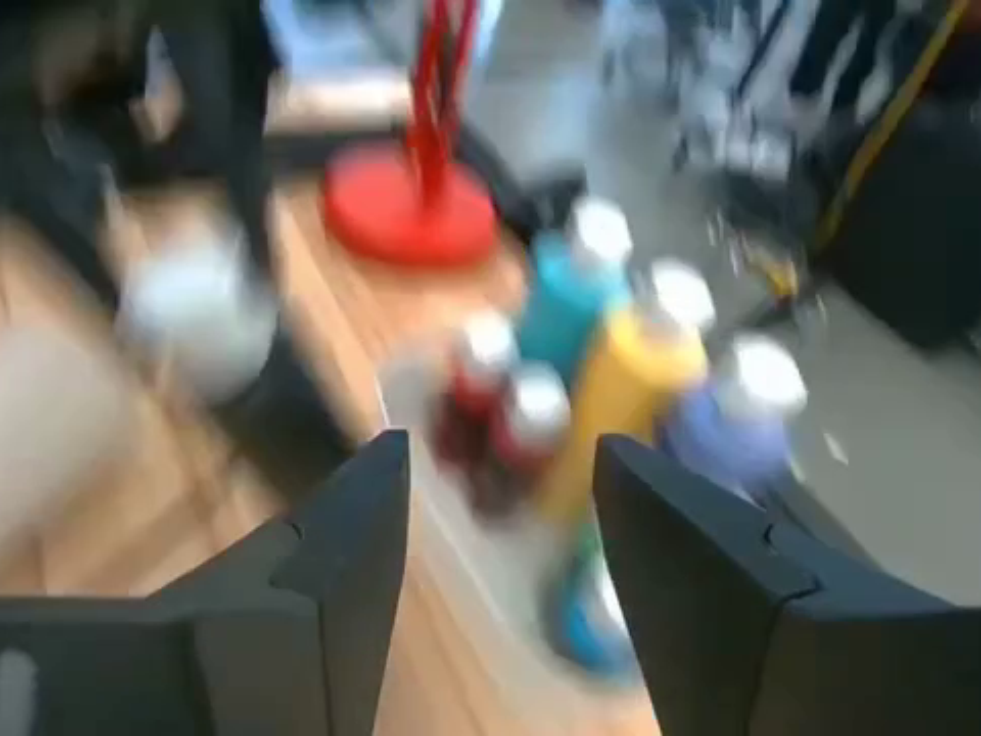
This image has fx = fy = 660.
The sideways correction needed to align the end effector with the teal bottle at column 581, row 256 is 5.1 cm to the right.
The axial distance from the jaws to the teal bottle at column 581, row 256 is 21.7 cm.
